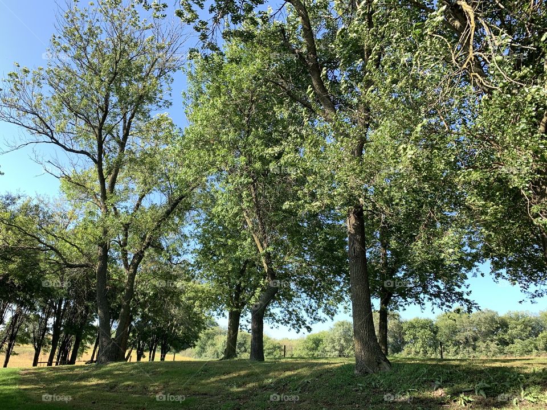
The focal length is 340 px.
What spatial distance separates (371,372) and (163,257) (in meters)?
14.2

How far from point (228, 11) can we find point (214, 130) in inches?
328

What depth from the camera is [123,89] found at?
1942 cm

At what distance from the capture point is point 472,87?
317 inches

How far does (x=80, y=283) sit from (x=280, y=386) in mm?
24719

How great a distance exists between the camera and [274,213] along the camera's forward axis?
15.9 meters

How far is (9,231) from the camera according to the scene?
73.0 ft

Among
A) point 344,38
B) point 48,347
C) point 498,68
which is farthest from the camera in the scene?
point 48,347

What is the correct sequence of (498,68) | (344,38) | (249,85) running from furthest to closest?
1. (249,85)
2. (344,38)
3. (498,68)

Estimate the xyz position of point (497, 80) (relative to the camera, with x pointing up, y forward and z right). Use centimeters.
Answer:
(253, 687, 452)

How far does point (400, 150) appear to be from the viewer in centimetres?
820

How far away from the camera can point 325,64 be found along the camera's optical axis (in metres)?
13.9

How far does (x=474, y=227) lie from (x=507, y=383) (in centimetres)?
507

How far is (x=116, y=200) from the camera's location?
62.8ft

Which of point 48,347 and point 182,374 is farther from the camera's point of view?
point 48,347

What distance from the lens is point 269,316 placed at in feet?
79.2

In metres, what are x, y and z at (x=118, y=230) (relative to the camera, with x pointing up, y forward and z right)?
(-1.34, 17.97, -8.22)

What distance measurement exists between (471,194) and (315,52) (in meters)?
7.32

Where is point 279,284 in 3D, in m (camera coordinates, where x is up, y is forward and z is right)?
(-3.94, 16.81, 0.30)

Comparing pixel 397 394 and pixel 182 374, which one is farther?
pixel 182 374

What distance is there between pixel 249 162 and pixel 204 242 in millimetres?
6784

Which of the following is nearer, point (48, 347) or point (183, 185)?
point (183, 185)

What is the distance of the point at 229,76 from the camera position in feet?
54.6
